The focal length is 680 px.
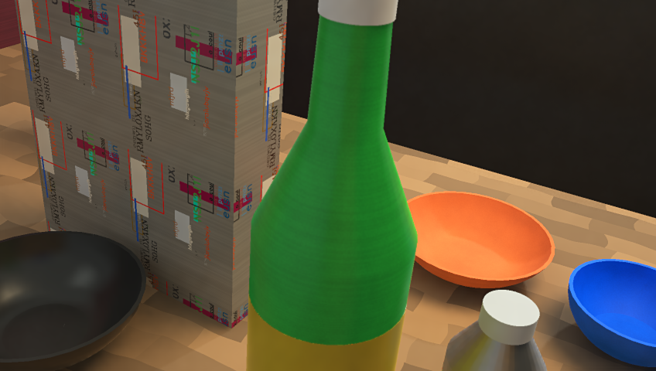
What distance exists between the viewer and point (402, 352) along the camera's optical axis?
510 mm

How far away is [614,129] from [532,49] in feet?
0.542

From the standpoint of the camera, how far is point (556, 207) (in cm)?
72.2

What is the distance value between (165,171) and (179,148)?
27mm

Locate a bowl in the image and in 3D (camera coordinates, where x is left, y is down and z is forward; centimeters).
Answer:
(478, 239), at (-14.3, 5.2, 64.7)

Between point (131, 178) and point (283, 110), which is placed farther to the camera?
point (283, 110)

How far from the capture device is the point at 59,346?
0.481 metres

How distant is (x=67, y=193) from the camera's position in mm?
564

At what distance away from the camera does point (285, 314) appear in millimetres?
292

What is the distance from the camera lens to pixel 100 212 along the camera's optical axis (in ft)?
1.801

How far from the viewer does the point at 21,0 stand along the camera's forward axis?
19.64 inches

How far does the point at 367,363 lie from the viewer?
306 mm

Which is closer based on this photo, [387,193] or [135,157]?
[387,193]

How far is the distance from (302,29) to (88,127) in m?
0.681

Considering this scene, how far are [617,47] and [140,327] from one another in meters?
0.746

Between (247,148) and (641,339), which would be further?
(641,339)

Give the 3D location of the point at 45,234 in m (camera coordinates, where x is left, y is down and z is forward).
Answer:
(0.221, 0.038, 0.533)

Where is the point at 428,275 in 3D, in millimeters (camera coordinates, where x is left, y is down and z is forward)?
(-88, 79, 598)
